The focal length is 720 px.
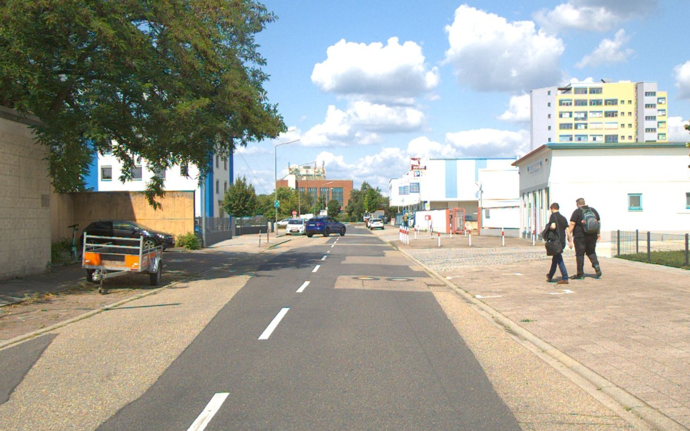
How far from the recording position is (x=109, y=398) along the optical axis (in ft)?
21.0

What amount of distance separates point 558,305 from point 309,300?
15.5 ft

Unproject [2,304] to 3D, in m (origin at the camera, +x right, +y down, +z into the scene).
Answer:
(-6.66, 1.65, 14.19)

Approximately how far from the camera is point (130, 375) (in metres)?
7.33

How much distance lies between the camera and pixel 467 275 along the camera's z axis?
19968mm

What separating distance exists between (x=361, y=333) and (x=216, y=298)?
19.6 ft

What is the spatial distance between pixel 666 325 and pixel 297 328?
17.2 ft

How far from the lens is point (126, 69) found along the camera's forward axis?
55.9 feet

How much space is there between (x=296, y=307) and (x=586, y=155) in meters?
24.9

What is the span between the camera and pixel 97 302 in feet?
49.4

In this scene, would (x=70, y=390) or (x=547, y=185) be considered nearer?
(x=70, y=390)

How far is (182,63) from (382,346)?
13.8m

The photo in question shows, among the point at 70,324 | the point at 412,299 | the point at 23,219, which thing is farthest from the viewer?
the point at 23,219

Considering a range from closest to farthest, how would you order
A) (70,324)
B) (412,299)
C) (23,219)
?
(70,324), (412,299), (23,219)

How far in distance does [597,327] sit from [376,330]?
3.18m

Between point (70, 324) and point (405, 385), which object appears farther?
point (70, 324)

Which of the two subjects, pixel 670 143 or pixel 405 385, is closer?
pixel 405 385

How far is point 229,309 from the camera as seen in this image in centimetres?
1288

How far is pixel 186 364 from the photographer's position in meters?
7.82

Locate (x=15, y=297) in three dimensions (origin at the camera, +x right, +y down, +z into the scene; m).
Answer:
(-6.85, 1.62, 15.16)

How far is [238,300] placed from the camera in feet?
47.1

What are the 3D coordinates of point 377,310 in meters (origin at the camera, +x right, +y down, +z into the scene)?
(0.56, 1.57, 12.38)

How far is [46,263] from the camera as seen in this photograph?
776 inches
